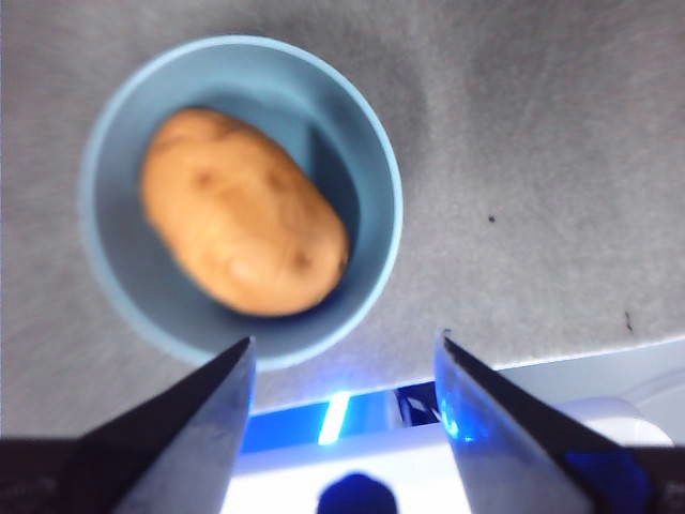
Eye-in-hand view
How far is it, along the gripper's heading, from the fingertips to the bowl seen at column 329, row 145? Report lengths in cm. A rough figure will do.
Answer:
11 centimeters
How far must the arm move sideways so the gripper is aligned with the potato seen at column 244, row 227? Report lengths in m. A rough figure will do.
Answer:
left: 0.04 meters
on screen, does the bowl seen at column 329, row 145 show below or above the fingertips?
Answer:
above
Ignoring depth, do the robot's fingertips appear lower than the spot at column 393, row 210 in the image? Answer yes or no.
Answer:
yes
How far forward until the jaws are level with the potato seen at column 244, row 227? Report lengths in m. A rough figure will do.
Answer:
0.05 meters
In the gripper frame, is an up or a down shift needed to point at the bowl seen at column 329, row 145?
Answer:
up
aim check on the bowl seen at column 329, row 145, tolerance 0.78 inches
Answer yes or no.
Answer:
no
